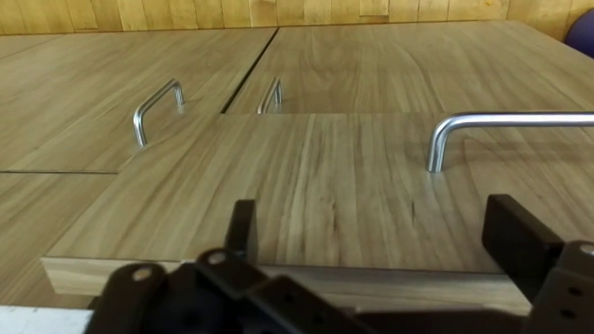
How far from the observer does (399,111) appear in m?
0.418

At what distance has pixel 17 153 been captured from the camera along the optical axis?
14.48 inches

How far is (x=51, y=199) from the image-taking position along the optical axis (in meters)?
0.297

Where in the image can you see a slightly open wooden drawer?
[332,188]

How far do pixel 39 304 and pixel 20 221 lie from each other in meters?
0.090

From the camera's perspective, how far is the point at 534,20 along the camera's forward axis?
32.85 inches

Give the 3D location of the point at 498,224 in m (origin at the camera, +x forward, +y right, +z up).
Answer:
(0.149, 0.071, -0.020)

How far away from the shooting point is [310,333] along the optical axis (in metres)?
0.078

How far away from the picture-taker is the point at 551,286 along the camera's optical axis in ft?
0.301

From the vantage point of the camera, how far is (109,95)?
49.3cm

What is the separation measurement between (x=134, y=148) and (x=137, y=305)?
29.7 centimetres

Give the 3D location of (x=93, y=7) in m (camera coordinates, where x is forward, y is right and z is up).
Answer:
(0.909, -0.440, 0.344)

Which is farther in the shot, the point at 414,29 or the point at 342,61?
the point at 414,29

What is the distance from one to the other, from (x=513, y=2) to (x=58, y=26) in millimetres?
955

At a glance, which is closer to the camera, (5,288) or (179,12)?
(5,288)

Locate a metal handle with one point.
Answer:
[547, 119]

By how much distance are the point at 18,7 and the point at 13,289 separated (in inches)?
37.13

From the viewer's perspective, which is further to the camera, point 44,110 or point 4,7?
point 4,7

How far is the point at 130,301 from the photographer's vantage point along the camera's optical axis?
0.309ft
